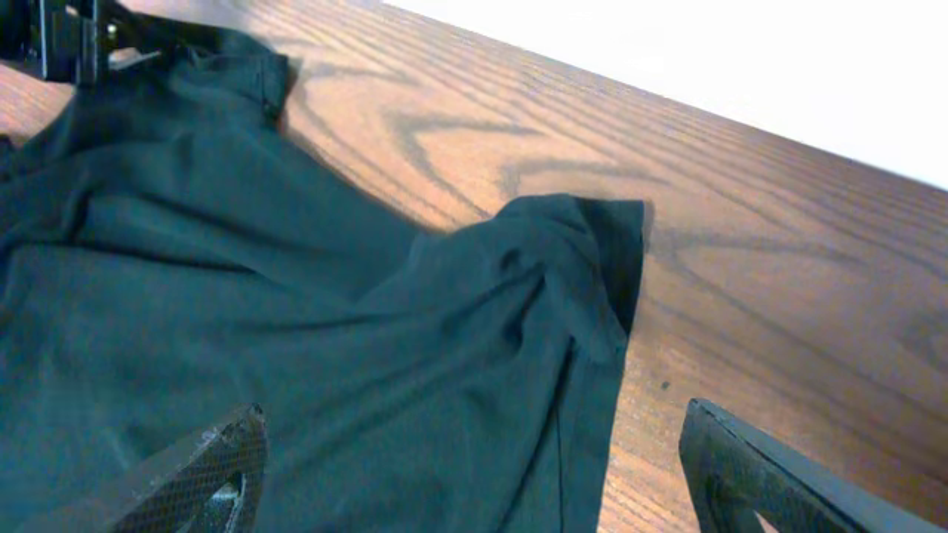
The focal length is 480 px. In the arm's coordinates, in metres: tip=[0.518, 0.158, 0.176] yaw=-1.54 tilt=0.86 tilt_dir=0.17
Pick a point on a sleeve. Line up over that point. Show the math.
Sleeve: at (584, 259)
Going straight down, the gripper lands at: (523, 465)
Error right in the image ≈ 0.037 m
Error up in the image ≈ 0.093 m
Image right, in the arm's axes = (cos(yaw), sin(yaw)) = (cos(-1.54), sin(-1.54)) = (0.031, -1.000)
Image up, in the arm's axes = (-sin(yaw), cos(yaw)) = (1.000, 0.031)
Move = error right * image right + error up * image up = 0.037 * (0.031, -1.000) + 0.093 * (1.000, 0.031) = (0.094, -0.034) m
Target = tip + move = (0.518, 0.158) + (0.094, -0.034) = (0.612, 0.124) m
Length of the move = sqrt(0.094^2 + (-0.034)^2) = 0.100 m
Lined up already (within 0.02 m)? 0.100 >= 0.02, so no
